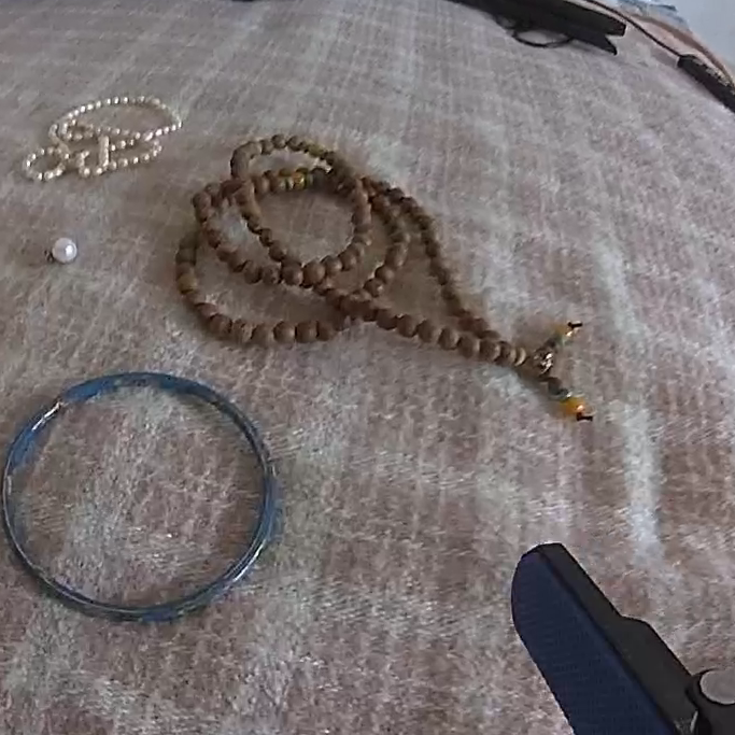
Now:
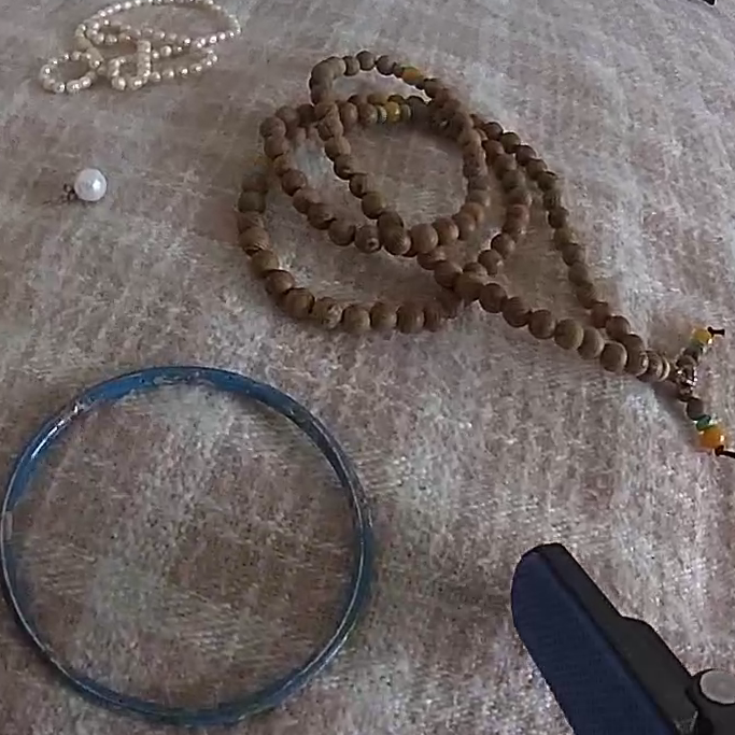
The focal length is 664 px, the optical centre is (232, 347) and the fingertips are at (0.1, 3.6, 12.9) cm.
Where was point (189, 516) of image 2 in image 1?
[140, 473]
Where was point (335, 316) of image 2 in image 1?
[247, 333]
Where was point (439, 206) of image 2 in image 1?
[332, 249]
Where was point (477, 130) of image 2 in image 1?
[365, 189]
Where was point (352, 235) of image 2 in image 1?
[259, 274]
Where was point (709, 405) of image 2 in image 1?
[570, 383]
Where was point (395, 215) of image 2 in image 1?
[294, 258]
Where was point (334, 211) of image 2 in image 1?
[246, 257]
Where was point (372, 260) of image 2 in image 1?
[278, 292]
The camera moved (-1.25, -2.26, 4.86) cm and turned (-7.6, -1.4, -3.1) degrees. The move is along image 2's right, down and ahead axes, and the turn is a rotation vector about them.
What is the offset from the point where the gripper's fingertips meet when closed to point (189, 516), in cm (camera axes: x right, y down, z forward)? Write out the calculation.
Match in image 1: (140, 473)
Lens distortion: small
With the camera's turn undone = (140, 473) rotated by (7.6, 1.4, 3.1) degrees = (154, 379)
Shift in y = 379 - 516 = -137 px
Pixels from centre = 379 - 347 = 32 px
Depth = (focal length × move down - pixels from centre × move ahead) / shift = (664 × (-2.26) - 32 × 4.86) / (-137) = (-1500.64 - 155.52) / (-137) = -1656.16 / (-137) = 12.1 cm
Right of the camera = (x - centre x) × depth / focal length = (189 - 232) × 12.1 / 664 = -0.8 cm
Down from the camera = (y - centre y) × depth / focal length = (516 - 347) × 12.1 / 664 = 3.1 cm
From the fingertips = (right, down, depth) - fingertips = (-0.8, 3.1, 12.1) - (0.1, 3.6, 12.9) = (-0.9, -0.5, -0.8) cm
Would the fingertips close on that exact spot? yes
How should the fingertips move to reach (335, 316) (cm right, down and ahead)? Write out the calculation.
Match in image 1: (247, 333)
Lens distortion: small
With the camera's turn undone = (247, 333) rotated by (7.6, 1.4, 3.1) degrees = (267, 245)
Shift in y = 245 - 316 = -71 px
Pixels from centre = 245 - 347 = -102 px
Depth = (focal length × move down - pixels from centre × move ahead) / shift = (664 × (-2.26) - (-102) × 4.86) / (-71) = (-1500.64 - (-495.72)) / (-71) = -1004.92 / (-71) = 14.2 cm
Right of the camera = (x - centre x) × depth / focal length = (335 - 232) × 14.2 / 664 = 2.2 cm
Down from the camera = (y - centre y) × depth / focal length = (316 - 347) × 14.2 / 664 = -0.7 cm
From the fingertips = (right, down, depth) - fingertips = (2.2, -0.7, 14.2) - (0.1, 3.6, 12.9) = (2.1, -4.3, 1.3) cm
Would the fingertips close on that exact spot? no
